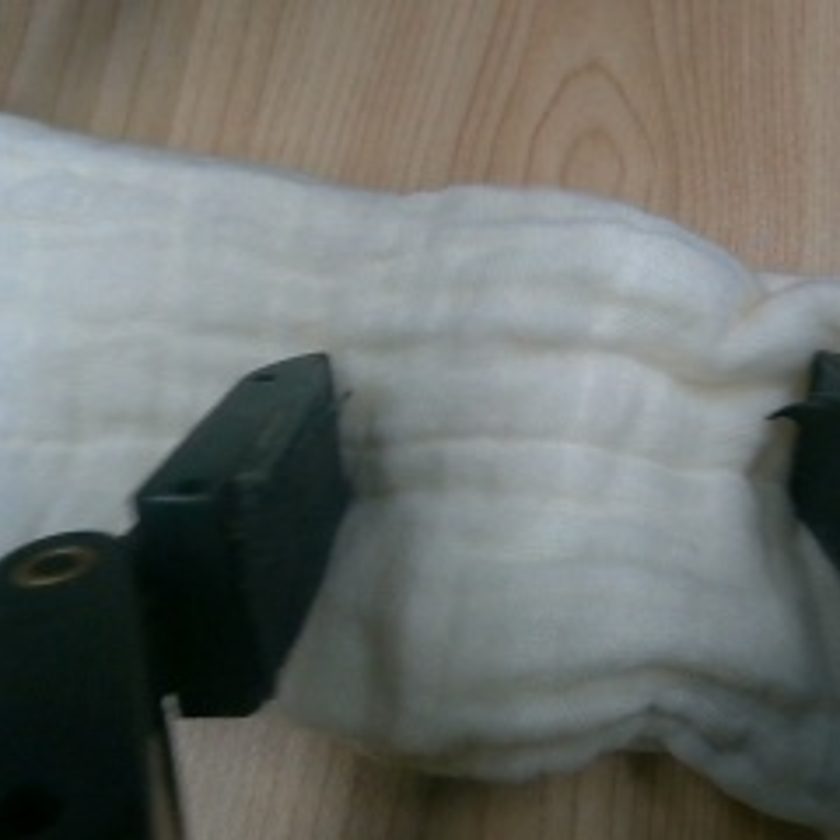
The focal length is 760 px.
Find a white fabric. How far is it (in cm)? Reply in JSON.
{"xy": [40, 281], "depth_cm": 9.8}
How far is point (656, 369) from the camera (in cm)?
9.6
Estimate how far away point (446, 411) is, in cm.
9.3
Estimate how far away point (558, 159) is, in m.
0.12
